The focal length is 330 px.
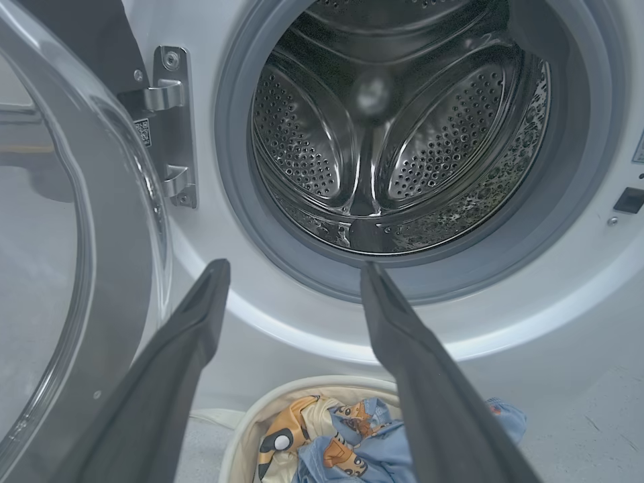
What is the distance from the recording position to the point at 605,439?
61.0 centimetres

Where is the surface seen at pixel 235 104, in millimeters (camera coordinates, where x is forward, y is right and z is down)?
(254, -69, -109)

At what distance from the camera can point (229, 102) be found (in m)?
0.253

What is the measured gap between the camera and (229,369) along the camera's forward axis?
447 millimetres

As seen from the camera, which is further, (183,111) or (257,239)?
(257,239)

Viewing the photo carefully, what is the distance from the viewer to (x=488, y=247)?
0.353 m

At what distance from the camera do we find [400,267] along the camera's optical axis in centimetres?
40.2

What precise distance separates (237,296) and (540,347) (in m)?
0.348

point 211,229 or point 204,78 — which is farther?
point 211,229

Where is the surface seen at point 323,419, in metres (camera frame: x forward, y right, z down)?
(0.374, 0.002, 0.203)

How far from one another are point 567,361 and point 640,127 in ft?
0.869

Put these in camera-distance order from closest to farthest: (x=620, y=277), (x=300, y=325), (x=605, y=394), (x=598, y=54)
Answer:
(x=598, y=54) < (x=620, y=277) < (x=300, y=325) < (x=605, y=394)

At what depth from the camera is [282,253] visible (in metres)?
0.349

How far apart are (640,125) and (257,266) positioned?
359mm

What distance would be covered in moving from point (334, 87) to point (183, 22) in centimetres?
35.4

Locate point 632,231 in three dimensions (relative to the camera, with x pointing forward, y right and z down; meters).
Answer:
(0.300, 0.285, -0.009)

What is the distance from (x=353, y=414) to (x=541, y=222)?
0.295 meters

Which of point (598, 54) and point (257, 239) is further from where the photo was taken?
point (257, 239)

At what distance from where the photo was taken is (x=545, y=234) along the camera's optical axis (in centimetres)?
30.7

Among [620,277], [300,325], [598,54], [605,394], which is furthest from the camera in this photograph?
[605,394]

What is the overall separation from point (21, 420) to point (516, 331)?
1.470ft

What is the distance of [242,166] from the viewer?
291mm

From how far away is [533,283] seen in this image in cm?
34.8
